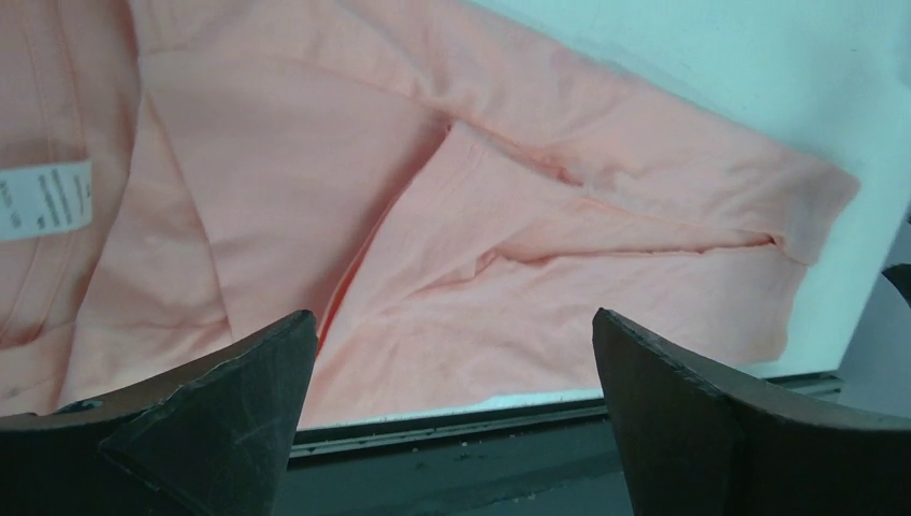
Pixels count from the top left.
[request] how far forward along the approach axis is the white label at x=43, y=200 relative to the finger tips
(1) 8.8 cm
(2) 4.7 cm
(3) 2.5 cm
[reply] (2) 4.7 cm
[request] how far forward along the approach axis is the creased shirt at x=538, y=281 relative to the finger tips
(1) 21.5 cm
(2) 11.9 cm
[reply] (2) 11.9 cm
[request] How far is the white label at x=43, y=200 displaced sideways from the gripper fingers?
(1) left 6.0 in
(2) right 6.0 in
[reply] (1) left 6.0 in
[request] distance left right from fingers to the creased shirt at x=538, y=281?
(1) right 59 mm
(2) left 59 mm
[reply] (1) right 59 mm
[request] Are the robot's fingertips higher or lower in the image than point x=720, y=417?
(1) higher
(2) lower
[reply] (1) higher
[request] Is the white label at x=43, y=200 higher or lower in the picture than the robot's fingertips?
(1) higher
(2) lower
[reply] (1) higher
